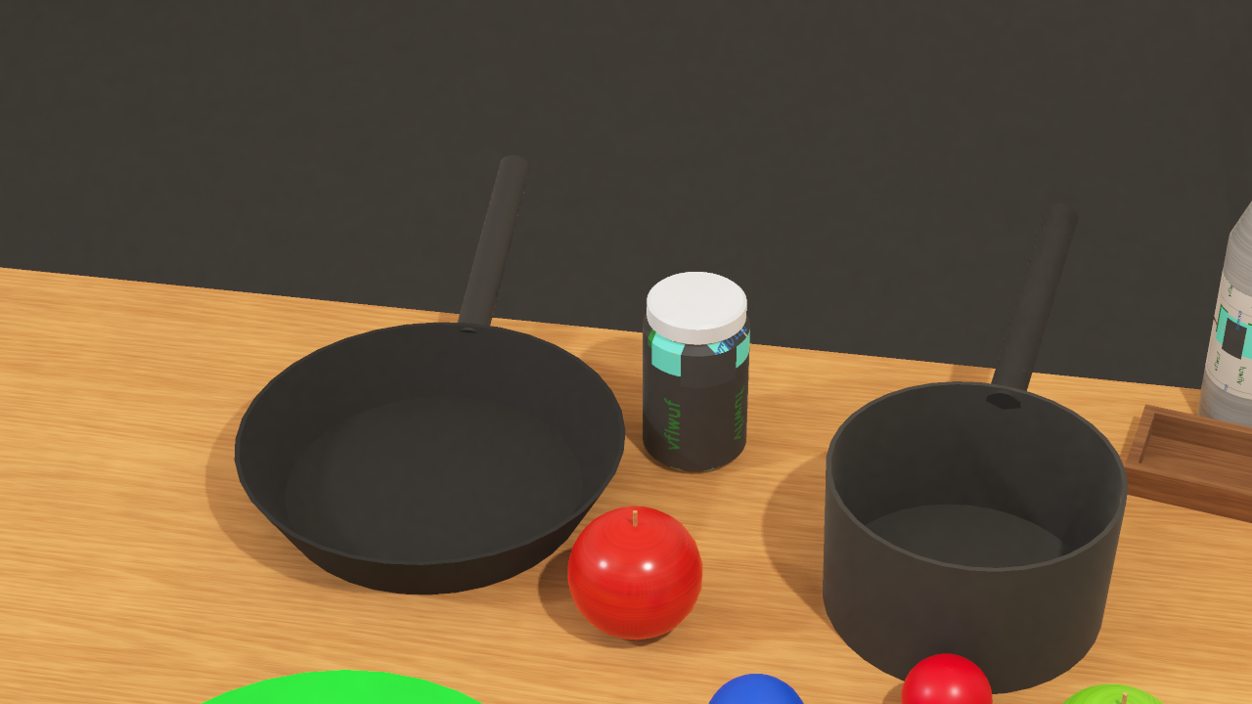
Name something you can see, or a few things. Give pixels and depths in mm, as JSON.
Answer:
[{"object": "pot", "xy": [976, 509], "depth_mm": 1399}, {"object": "pan", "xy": [434, 441], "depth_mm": 1456}]

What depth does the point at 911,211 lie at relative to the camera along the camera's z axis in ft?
10.435

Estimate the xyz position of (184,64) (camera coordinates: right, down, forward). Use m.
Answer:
(-0.688, -0.449, 3.533)

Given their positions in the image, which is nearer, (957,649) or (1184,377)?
(957,649)

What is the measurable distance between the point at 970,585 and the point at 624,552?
193mm

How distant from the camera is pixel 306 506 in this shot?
140.4 centimetres

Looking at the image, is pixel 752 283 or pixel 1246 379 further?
pixel 752 283

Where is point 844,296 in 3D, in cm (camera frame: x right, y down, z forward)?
(29.0, -7.3, 301.3)

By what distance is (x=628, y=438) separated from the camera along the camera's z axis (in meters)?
1.464

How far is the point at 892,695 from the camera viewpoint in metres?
1.276

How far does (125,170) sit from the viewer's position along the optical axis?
10.756ft

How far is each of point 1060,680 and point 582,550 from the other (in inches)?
11.05

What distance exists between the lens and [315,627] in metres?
1.323

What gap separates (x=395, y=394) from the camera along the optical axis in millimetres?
1490

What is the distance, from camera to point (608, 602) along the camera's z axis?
4.178 ft

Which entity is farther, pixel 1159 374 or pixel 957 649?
pixel 1159 374

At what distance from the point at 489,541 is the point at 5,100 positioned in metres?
2.293

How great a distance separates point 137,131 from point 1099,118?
1.433 meters
